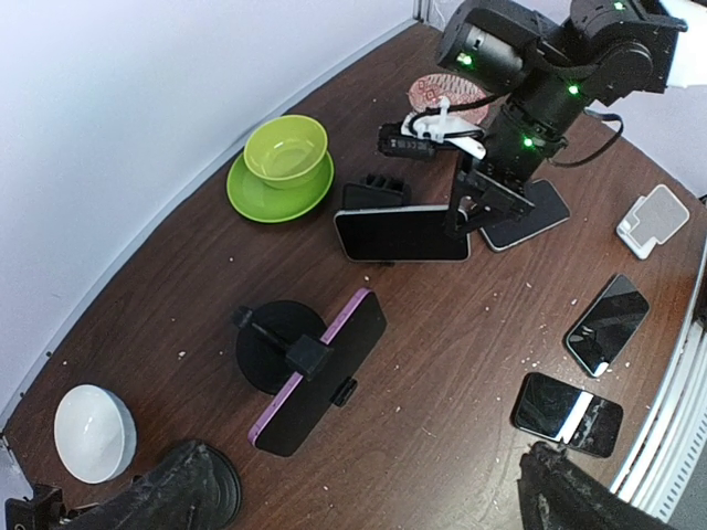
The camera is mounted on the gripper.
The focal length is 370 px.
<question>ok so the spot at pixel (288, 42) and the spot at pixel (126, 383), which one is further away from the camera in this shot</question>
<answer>the spot at pixel (288, 42)</answer>
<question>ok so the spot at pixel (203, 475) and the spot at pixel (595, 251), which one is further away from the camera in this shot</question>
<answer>the spot at pixel (595, 251)</answer>
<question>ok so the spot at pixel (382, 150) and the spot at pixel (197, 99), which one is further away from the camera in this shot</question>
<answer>the spot at pixel (197, 99)</answer>
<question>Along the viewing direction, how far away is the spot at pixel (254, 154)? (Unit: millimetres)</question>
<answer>approximately 478 mm</answer>
